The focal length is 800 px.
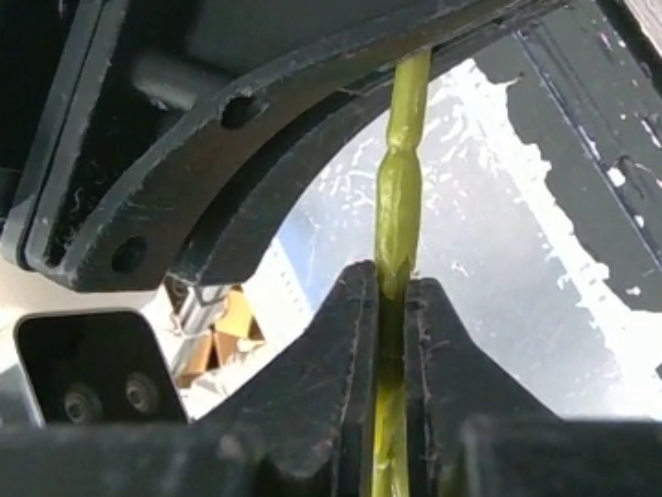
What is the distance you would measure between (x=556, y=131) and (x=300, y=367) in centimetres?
42.8

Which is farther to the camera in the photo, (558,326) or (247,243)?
(558,326)

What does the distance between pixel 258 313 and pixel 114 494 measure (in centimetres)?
84.4

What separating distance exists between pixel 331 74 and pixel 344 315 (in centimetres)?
4.1

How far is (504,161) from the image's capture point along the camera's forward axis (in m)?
0.532

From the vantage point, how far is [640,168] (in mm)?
442

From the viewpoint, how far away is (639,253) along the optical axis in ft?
1.501

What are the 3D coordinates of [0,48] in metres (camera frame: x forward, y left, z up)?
(0.134, 0.054, 0.033)

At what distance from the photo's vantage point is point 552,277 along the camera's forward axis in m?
0.521

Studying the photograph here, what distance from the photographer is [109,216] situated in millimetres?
134

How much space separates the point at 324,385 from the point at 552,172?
0.441 m

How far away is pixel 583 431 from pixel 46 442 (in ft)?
0.075

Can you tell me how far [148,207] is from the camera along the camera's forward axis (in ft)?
0.448

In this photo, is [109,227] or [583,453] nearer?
[583,453]

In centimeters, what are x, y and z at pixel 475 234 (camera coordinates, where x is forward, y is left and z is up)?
(57.7, -10.7, 1.1)

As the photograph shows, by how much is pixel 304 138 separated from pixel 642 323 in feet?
1.246

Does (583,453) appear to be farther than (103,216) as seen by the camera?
No

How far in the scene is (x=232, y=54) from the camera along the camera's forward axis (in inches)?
5.43

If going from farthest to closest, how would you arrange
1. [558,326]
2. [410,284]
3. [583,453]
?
[558,326] → [410,284] → [583,453]

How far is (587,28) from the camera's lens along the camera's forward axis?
0.448 m

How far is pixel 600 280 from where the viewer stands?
0.487 metres

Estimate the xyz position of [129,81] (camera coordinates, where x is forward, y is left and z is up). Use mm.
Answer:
(135, 33, 28)

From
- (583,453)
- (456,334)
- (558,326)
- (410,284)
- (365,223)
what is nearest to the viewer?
(583,453)
